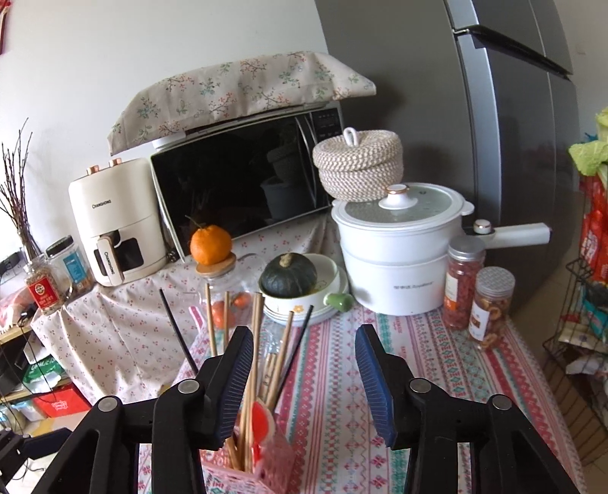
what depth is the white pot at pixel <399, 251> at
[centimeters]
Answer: 39.9 centimeters
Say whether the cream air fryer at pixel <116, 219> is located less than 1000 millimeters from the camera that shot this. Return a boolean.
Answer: True
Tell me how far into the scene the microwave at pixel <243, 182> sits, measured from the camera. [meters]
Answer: 0.607 meters
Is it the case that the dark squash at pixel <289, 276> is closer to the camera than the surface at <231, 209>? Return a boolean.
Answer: True
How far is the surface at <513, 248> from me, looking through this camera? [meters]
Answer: 0.580 meters
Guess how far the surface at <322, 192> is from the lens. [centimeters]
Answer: 69.1 centimeters
